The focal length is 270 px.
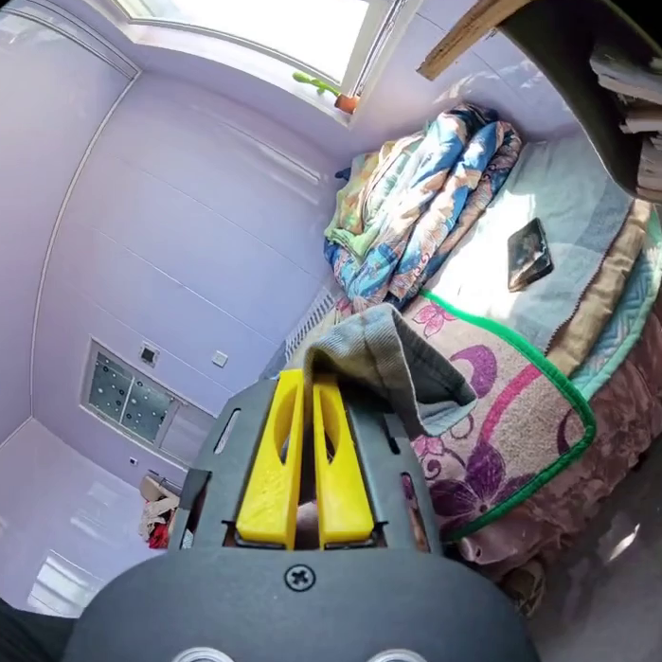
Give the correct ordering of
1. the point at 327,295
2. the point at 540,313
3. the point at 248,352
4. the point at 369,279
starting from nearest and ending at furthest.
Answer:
the point at 540,313
the point at 369,279
the point at 327,295
the point at 248,352

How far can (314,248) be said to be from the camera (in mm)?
1670

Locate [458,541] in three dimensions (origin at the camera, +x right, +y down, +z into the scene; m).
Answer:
(0.162, 0.239, 0.236)

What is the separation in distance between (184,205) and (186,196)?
0.210 feet

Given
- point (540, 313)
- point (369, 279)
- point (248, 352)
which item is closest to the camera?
point (540, 313)

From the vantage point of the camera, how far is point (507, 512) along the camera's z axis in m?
0.238

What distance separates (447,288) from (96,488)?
336.1 cm

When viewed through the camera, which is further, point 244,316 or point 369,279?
point 244,316

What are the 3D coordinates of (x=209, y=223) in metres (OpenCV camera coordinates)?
(-0.748, -0.705, 1.547)

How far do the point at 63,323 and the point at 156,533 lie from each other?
2078mm

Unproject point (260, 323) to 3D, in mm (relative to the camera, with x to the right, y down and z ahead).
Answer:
(-467, -57, 1762)

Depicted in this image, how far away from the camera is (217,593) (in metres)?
0.032

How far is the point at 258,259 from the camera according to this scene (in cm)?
164.8

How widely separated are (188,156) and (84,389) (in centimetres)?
212.4

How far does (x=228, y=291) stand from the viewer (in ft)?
5.506

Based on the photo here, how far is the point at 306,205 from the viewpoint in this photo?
1597 millimetres

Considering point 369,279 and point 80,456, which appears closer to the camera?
point 369,279

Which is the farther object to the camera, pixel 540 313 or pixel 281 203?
pixel 281 203

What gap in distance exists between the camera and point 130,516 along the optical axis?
1787mm

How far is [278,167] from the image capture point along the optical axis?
1.510 meters

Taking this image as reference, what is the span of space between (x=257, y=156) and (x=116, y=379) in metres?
2.010

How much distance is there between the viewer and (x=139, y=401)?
6.025ft

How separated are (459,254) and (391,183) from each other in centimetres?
31.9
